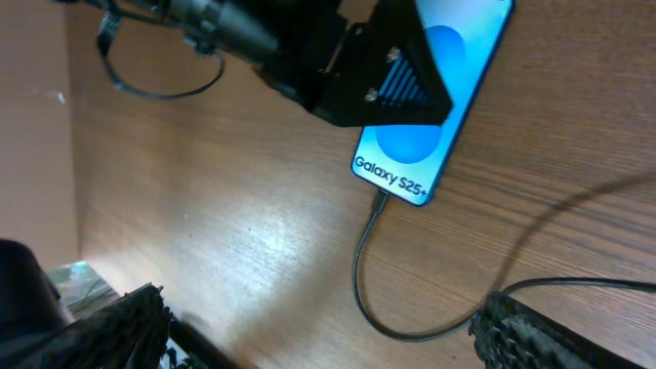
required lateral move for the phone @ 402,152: right
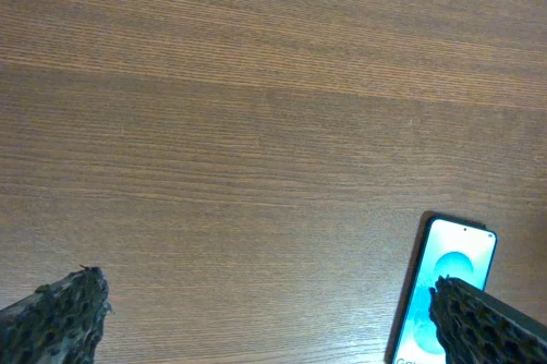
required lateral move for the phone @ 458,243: right
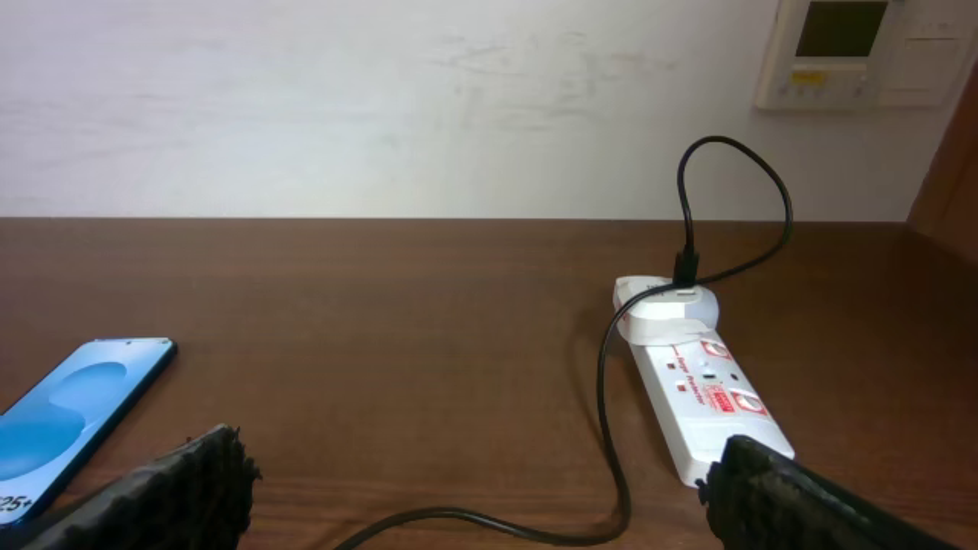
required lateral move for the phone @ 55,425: left
